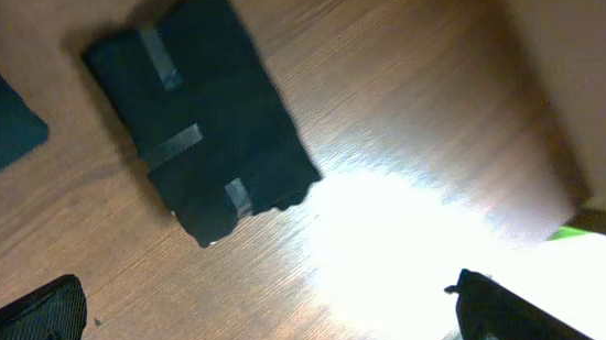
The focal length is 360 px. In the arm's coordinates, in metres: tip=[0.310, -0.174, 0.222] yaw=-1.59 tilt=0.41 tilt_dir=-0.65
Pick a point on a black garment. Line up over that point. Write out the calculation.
Black garment: pixel (210, 100)
Where the gripper would land: (197, 187)
Offset right in the picture ≈ 0.010 m
Offset up in the picture ≈ 0.064 m
Picture right, in the arm's axes = (cos(yaw), sin(yaw)) = (cos(-1.59), sin(-1.59)) = (-0.019, -1.000)
Picture up, in the arm's axes = (-sin(yaw), cos(yaw)) = (1.000, -0.019)
Move = offset right × picture right + offset up × picture up = 0.010 × (-0.019, -1.000) + 0.064 × (1.000, -0.019) = (0.064, -0.011) m
New position = tip + move = (0.310, -0.174) + (0.064, -0.011) = (0.374, -0.185) m
Distance to move = √(0.064² + (-0.011)²) = 0.065 m
Lined up before moving (within 0.02 m)? 0.065 ≥ 0.02, so no
